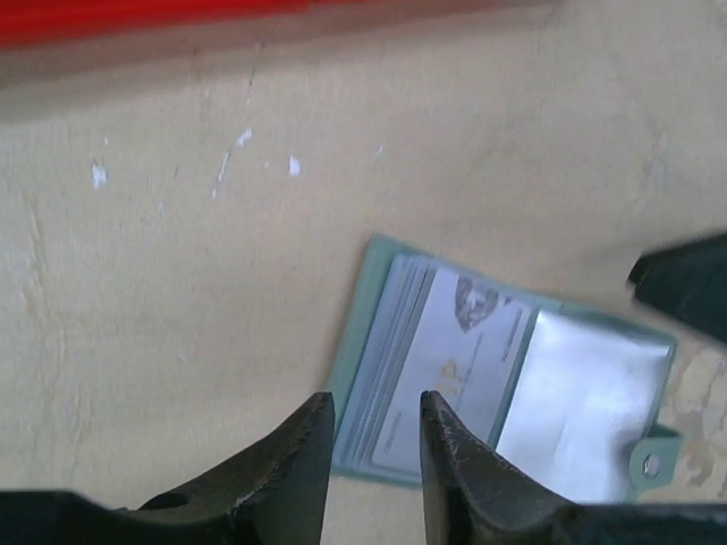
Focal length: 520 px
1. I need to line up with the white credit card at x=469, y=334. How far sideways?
right by 3.7 centimeters
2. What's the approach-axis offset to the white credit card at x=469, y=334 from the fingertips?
about 6.4 centimeters
